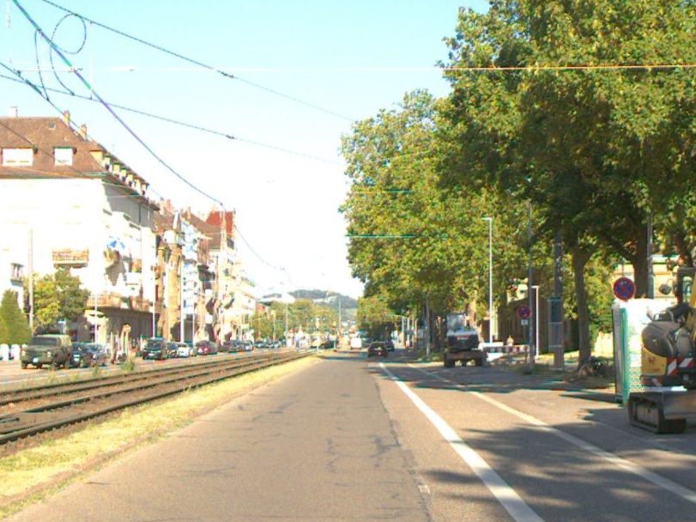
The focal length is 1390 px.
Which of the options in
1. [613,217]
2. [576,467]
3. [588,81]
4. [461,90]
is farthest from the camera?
[461,90]

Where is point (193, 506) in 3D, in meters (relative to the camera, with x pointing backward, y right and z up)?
(-12.85, -1.44, -2.19)

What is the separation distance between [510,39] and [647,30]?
13044mm

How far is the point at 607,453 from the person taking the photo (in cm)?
2006

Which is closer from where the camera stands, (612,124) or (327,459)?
(327,459)

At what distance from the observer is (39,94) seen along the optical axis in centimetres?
2480

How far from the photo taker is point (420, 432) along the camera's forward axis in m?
23.1

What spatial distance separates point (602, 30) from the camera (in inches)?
1225

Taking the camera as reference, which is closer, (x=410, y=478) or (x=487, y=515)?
(x=487, y=515)

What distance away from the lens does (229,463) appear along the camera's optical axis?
17.4 m

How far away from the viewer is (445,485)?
14754mm

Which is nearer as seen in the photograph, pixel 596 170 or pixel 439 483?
pixel 439 483

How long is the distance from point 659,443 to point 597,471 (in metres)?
4.01

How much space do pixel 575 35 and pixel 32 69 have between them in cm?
1290

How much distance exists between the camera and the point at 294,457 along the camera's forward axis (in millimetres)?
18117

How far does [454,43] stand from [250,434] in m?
31.4

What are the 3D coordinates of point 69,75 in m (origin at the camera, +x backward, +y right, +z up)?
(-23.47, -4.67, 2.96)

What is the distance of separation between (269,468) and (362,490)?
2730 millimetres

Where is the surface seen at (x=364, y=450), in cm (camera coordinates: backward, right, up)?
(-1938, 23, -253)

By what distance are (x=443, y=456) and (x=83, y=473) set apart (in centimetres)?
525

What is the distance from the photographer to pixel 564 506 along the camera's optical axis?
13.3 metres

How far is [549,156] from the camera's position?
121ft

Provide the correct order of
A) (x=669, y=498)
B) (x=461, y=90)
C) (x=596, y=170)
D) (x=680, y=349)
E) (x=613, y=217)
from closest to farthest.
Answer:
(x=669, y=498) < (x=680, y=349) < (x=596, y=170) < (x=613, y=217) < (x=461, y=90)
